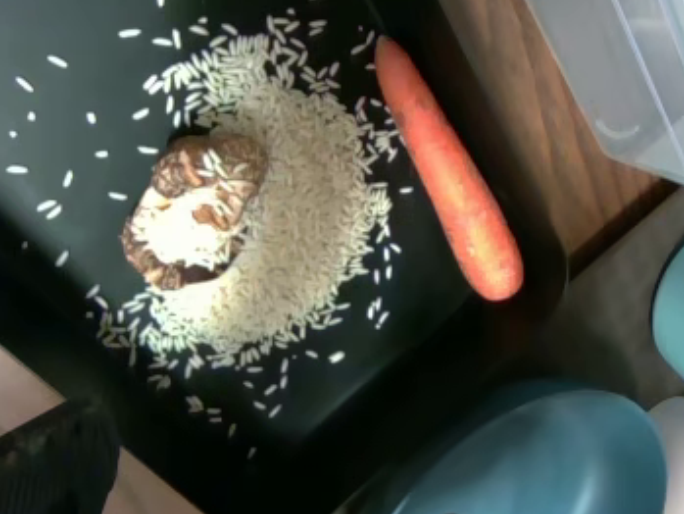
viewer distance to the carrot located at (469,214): 28.7 cm
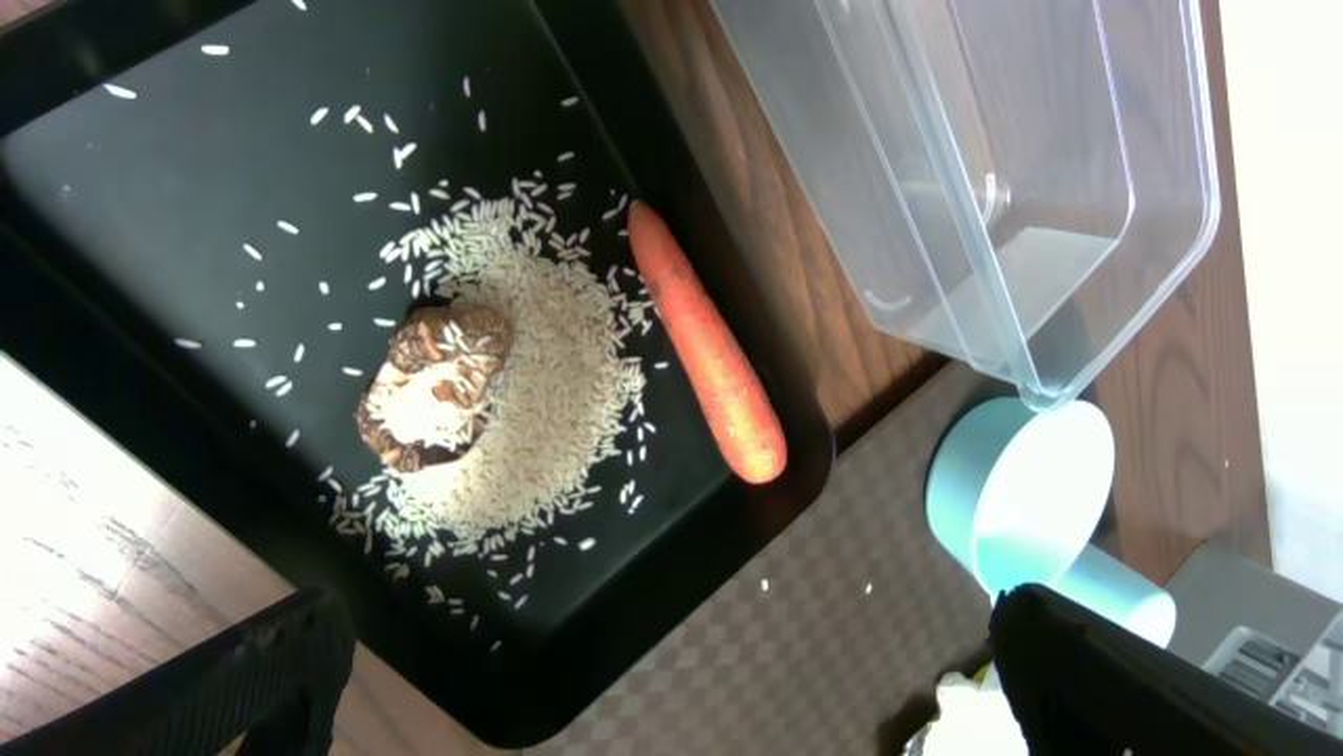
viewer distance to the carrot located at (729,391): 28.7 cm
